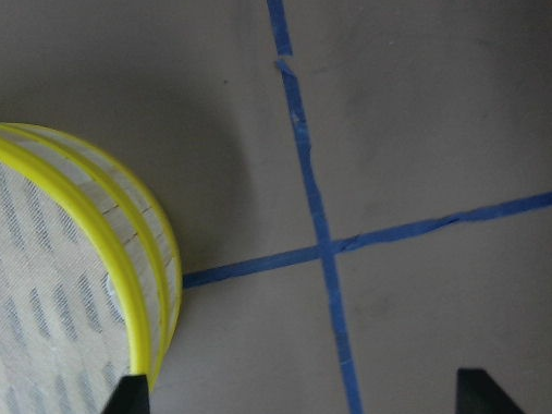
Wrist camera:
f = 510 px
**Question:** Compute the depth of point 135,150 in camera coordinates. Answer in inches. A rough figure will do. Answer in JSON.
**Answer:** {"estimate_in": 13}

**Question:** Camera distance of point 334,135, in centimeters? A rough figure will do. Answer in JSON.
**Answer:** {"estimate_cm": 34}

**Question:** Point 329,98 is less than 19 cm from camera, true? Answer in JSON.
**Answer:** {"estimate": false}

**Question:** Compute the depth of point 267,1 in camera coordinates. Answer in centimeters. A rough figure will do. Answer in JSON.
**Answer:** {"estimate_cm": 33}

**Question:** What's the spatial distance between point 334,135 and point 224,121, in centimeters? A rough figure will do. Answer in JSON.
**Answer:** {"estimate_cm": 8}

